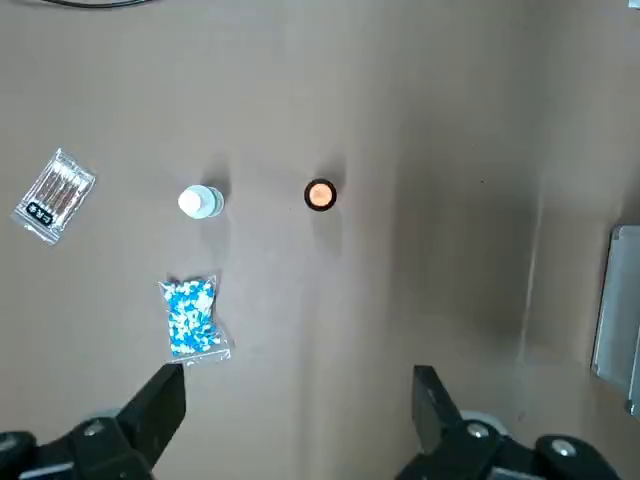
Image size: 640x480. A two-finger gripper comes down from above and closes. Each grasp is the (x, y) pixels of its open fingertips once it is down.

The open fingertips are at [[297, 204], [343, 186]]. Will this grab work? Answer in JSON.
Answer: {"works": true}

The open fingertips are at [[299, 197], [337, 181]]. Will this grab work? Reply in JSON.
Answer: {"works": true}

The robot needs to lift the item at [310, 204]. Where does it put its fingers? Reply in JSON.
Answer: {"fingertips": [[303, 178], [336, 211]]}

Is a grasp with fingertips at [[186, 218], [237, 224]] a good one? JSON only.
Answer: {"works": false, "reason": "slips"}

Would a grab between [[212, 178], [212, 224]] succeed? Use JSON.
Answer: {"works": false, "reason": "slips"}

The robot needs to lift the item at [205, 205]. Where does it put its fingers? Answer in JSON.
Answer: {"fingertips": [[197, 178], [198, 224]]}

